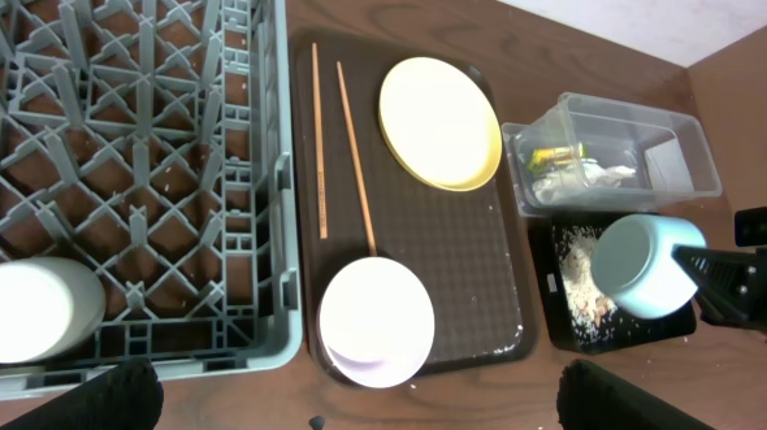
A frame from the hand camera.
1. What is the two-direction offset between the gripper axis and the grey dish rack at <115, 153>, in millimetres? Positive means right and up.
-209, -26
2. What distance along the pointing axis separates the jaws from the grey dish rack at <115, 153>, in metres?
0.289
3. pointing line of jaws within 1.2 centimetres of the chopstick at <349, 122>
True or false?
false
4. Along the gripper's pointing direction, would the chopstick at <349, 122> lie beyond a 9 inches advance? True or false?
true
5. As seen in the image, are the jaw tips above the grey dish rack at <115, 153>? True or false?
false
